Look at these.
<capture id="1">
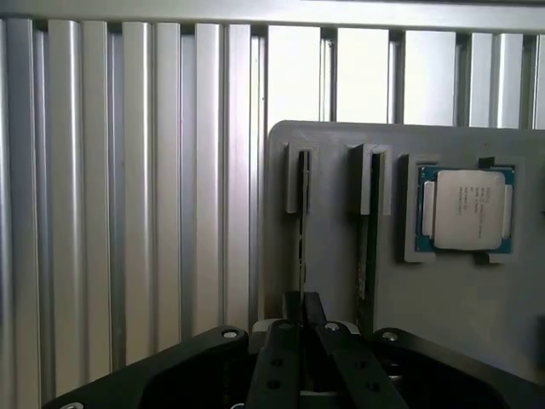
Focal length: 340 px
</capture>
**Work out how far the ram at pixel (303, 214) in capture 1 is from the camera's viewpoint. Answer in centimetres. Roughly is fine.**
17

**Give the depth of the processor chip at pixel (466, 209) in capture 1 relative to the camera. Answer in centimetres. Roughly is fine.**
17

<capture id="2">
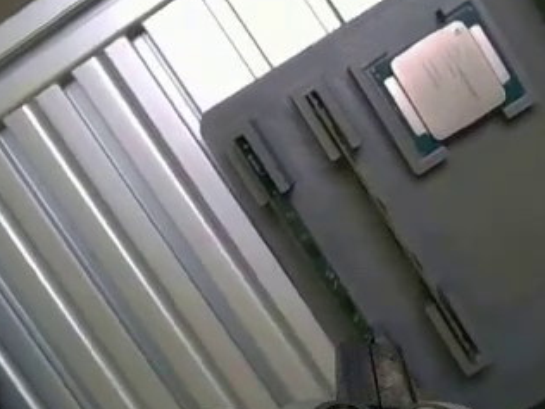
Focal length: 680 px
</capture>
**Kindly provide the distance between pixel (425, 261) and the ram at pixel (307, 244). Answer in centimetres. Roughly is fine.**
6

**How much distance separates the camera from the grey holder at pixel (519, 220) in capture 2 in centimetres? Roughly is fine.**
31

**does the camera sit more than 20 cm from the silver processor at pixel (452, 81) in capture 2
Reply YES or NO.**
YES

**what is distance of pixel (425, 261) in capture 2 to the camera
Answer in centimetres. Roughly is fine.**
31

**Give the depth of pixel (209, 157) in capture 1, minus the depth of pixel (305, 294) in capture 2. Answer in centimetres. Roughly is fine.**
-14

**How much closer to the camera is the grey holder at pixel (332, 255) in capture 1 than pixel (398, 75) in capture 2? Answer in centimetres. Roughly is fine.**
11

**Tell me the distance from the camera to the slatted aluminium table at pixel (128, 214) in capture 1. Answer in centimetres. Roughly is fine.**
19

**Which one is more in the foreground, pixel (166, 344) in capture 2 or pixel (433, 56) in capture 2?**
pixel (433, 56) in capture 2

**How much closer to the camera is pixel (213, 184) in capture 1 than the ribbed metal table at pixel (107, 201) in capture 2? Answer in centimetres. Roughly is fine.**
14

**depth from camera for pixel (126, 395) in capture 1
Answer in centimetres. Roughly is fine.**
7

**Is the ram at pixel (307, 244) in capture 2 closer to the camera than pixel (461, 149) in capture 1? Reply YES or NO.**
NO

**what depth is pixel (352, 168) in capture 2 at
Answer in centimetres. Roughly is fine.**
31

